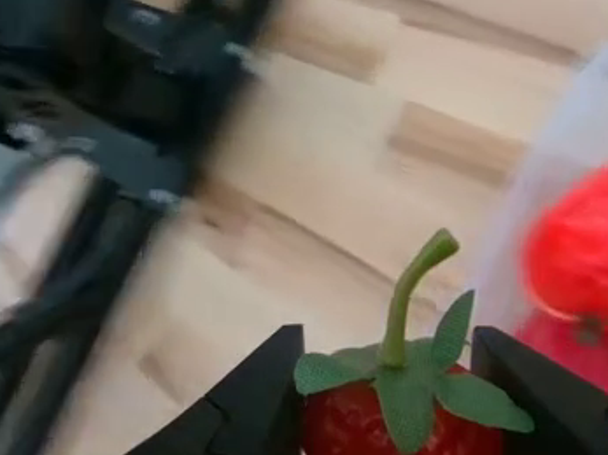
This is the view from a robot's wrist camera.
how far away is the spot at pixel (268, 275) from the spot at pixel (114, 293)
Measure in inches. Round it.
Estimated: 5 in.
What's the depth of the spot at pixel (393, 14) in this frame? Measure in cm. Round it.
That's 35 cm.
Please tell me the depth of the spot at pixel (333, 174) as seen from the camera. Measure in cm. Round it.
I'd estimate 34 cm.
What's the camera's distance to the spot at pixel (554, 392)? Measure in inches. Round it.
Its depth is about 3 in.
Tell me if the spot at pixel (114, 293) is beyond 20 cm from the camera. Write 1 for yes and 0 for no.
1
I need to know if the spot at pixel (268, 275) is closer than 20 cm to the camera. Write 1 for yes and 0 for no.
0
